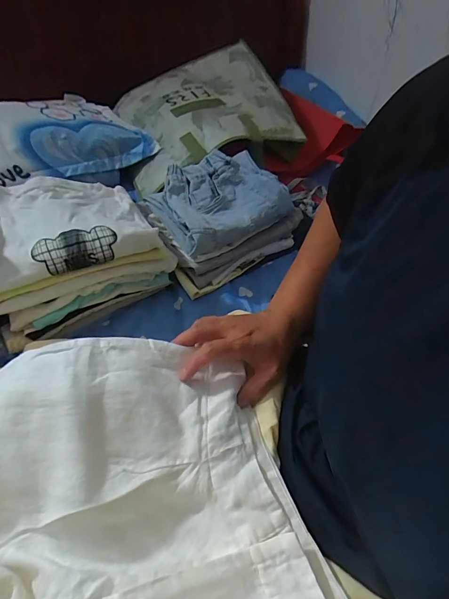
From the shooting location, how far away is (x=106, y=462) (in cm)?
32.0

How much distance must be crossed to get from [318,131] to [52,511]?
1.12m

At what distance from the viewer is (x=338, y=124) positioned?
1086mm

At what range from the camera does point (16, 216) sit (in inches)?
20.96

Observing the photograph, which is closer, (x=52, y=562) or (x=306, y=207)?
(x=52, y=562)

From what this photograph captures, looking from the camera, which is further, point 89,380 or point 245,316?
point 245,316

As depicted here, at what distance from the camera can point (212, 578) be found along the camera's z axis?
28.5 centimetres

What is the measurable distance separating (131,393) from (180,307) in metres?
0.31

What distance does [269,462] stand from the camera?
34.2 cm

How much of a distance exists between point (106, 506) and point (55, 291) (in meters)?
0.32

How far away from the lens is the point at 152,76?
1.02m

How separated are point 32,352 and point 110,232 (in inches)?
8.79

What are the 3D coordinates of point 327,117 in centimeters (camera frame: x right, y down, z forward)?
(32.9, -58.1, 110.7)

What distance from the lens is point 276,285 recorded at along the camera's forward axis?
28.07 inches

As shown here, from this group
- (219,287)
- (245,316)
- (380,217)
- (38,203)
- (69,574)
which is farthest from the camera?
(219,287)

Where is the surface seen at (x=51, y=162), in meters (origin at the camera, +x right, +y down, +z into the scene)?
(-0.376, -0.298, 0.756)

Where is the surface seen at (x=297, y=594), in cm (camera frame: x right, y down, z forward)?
(5.8, 23.4, 27.5)

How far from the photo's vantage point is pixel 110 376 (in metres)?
0.35

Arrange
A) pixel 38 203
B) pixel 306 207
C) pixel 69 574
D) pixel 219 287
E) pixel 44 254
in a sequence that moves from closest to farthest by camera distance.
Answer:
1. pixel 69 574
2. pixel 44 254
3. pixel 38 203
4. pixel 219 287
5. pixel 306 207

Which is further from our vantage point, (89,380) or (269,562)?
(89,380)

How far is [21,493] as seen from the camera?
30.9 cm

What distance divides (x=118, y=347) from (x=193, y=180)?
430 millimetres

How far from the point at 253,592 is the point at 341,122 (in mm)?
1186
